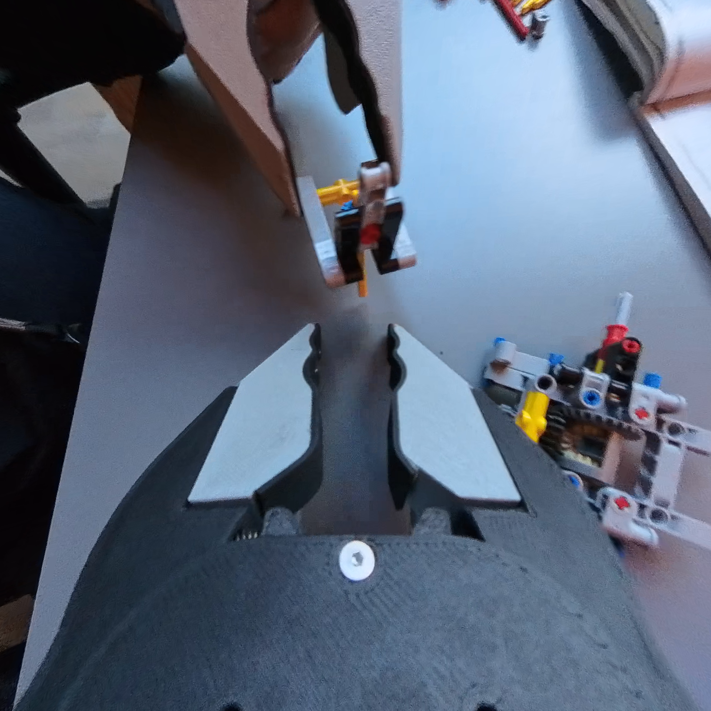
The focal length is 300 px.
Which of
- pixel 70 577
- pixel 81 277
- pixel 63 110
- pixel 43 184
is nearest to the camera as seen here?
pixel 70 577

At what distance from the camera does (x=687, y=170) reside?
151 mm

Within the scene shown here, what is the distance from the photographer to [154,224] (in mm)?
200

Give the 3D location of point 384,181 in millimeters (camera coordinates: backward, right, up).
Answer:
(-91, 9, 53)

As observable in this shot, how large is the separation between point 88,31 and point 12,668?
504 millimetres

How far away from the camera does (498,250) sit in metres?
0.160

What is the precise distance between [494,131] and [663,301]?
13.2cm

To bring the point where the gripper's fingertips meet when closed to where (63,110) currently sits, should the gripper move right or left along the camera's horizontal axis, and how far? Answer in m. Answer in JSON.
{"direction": "left", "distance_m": 1.376}

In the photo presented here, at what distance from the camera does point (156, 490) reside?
6.4 centimetres

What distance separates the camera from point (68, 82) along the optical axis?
24.4cm

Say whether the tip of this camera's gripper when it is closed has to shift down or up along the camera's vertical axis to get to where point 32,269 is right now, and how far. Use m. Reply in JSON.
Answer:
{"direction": "up", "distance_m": 0.047}

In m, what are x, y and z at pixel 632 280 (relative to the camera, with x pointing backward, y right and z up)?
(-0.146, 0.136, 0.037)

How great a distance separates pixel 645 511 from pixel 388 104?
7.15 inches

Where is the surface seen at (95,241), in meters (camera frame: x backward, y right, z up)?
(-0.286, -0.250, 0.109)

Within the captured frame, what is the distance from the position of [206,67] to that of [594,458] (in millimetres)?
199

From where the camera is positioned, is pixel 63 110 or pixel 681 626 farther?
pixel 63 110

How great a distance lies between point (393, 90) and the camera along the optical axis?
12.0cm

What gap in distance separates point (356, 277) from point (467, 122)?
145 millimetres

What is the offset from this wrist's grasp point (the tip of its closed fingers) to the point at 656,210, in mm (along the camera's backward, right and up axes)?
(-1, 155, 61)

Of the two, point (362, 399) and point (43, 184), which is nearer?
point (362, 399)

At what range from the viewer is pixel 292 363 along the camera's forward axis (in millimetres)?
105

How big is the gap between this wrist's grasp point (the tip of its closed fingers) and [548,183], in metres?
0.137

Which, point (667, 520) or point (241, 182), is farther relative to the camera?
point (241, 182)

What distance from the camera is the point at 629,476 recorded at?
125 millimetres

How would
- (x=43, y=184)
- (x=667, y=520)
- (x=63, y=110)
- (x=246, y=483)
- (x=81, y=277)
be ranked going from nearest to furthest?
(x=246, y=483)
(x=667, y=520)
(x=81, y=277)
(x=43, y=184)
(x=63, y=110)

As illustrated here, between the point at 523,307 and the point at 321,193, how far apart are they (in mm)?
112

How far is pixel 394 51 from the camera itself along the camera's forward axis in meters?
0.116
